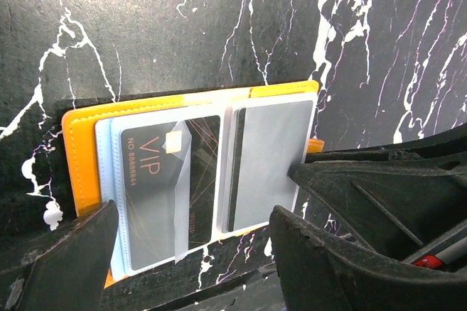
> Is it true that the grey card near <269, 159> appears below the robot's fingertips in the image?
Nope.
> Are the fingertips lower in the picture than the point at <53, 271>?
Nope.
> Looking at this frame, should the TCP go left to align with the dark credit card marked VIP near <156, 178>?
Yep.
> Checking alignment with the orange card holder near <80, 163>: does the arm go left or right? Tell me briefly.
It's left for the orange card holder near <80, 163>.
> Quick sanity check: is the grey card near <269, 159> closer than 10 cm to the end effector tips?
Yep.
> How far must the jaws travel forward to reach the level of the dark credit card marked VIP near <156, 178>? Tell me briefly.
It's 1.6 cm.
